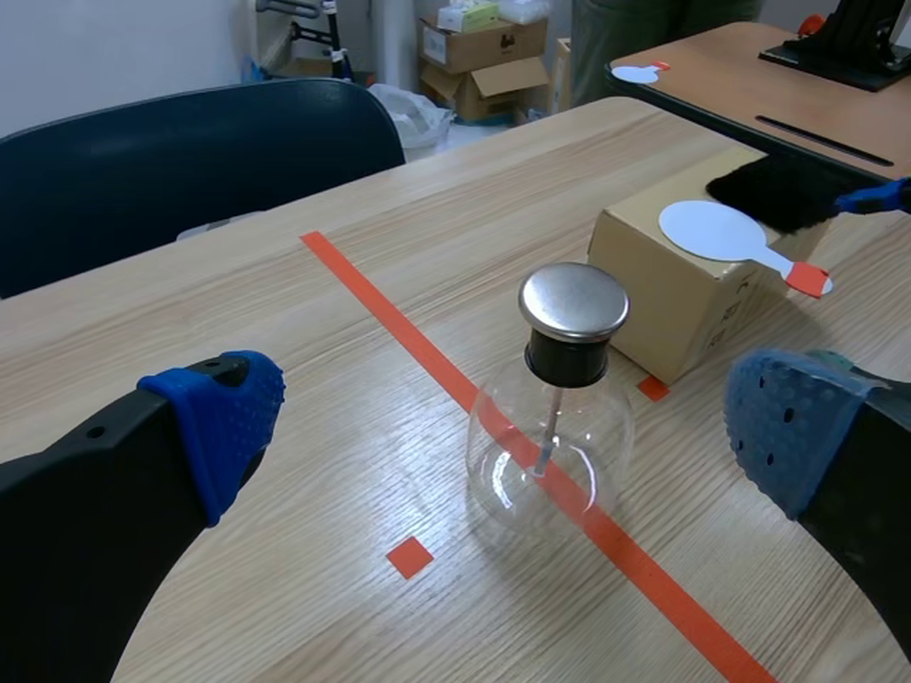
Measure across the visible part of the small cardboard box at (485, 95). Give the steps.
Actual size: about 17.5 cm
Edge pixels: (484, 69), (487, 117)
Size in pixels = sqrt((487 - 484)^2 + (117 - 69)^2) = 48 px
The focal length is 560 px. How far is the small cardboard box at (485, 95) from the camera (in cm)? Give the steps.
Distance from the camera = focal length * actual size / size in pixels = 560 * 17.5 / 48 = 204.2 cm
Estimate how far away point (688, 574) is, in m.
0.315
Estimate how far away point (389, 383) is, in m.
0.404
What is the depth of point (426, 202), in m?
0.568
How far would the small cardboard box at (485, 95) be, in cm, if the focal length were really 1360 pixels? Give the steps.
Distance from the camera = focal length * actual size / size in pixels = 1360 * 17.5 / 48 = 495.8 cm
